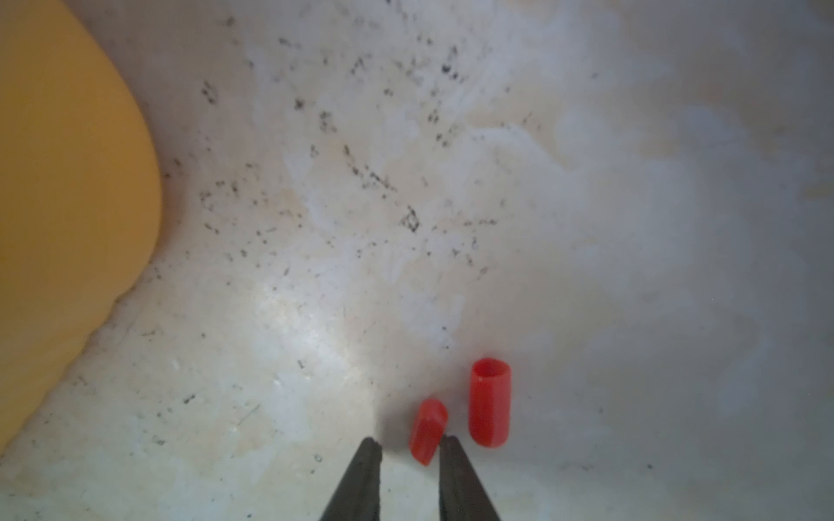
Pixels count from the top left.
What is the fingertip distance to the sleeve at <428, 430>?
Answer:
0.8 cm
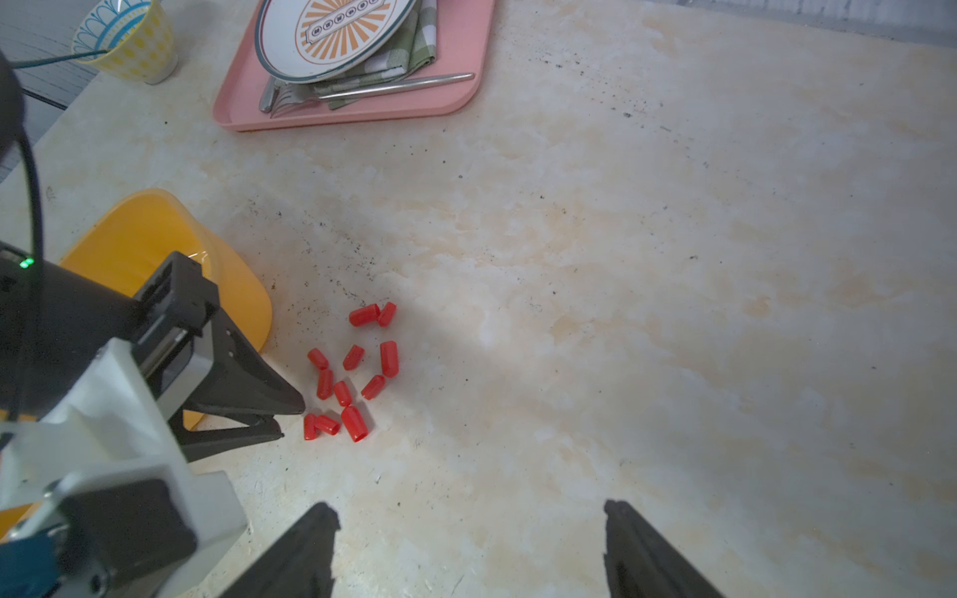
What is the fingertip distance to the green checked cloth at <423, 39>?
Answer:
37.4 cm
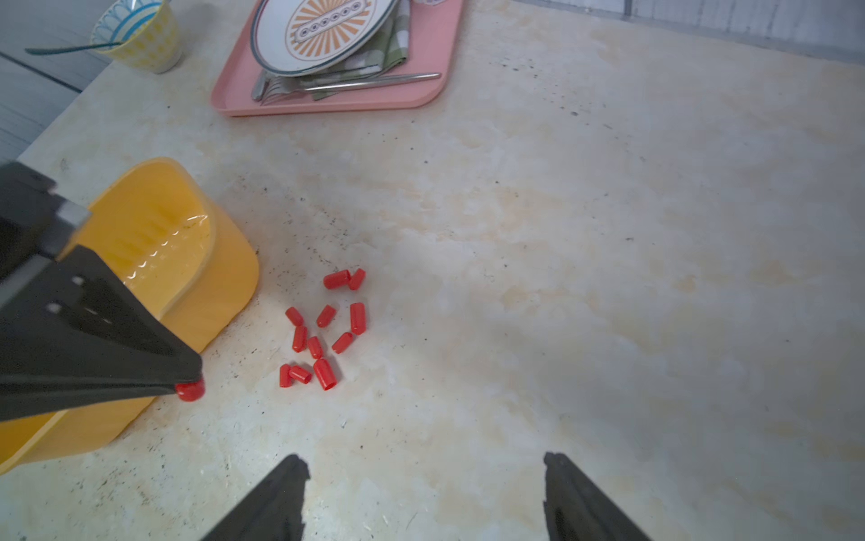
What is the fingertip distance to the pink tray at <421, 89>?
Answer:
32.6 cm
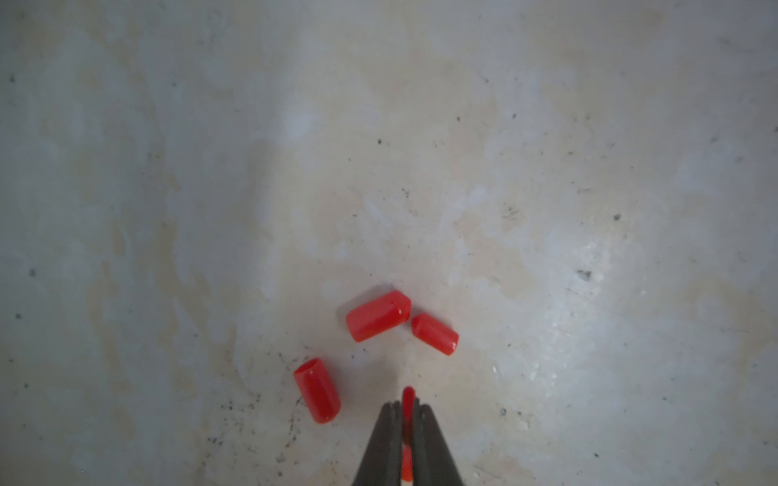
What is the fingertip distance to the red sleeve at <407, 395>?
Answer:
1.0 cm
